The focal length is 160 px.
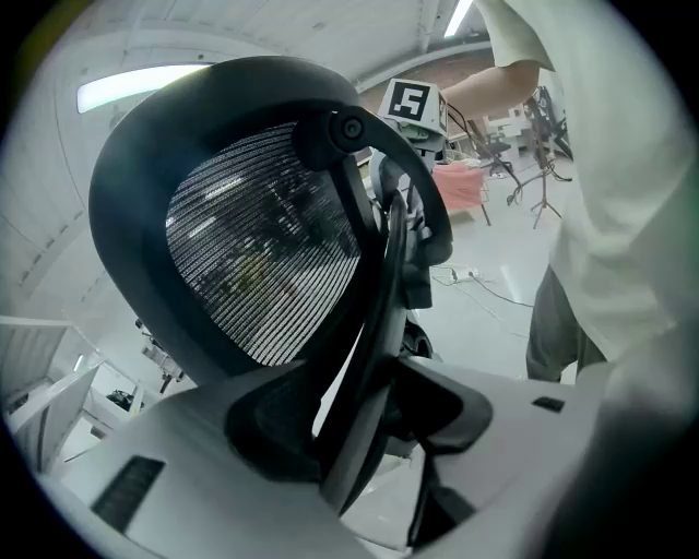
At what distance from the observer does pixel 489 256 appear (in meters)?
1.220

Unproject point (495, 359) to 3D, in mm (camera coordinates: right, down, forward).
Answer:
(847, 489, 742)

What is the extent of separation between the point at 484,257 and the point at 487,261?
0.060 m

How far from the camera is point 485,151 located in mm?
2051

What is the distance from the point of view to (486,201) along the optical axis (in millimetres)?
1709

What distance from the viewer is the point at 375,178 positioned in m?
0.252

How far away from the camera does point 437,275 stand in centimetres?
136.9

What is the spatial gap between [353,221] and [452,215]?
2230 mm

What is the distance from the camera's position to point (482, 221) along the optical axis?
1530 millimetres

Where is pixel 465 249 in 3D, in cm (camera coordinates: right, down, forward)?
(108.4, -27.8, 140.1)

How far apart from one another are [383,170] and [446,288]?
1.254m

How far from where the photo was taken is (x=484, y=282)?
110.2 cm

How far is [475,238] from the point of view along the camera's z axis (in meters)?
1.423

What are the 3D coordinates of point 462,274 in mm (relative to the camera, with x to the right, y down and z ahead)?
(914, -30, 1236)

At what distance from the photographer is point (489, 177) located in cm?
207.4
